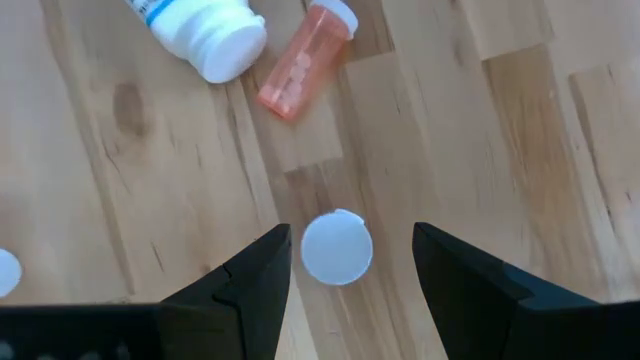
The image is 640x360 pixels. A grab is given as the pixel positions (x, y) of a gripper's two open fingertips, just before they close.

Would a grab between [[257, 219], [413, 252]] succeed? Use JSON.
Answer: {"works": true}

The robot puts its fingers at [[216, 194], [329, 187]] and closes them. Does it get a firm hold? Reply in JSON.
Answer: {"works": false, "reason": "finger_hits_object"}

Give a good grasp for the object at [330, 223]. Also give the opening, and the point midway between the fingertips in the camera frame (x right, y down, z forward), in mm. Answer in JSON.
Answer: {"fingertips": [[283, 246], [383, 227]], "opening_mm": 46, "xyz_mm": [3, 26, 148]}

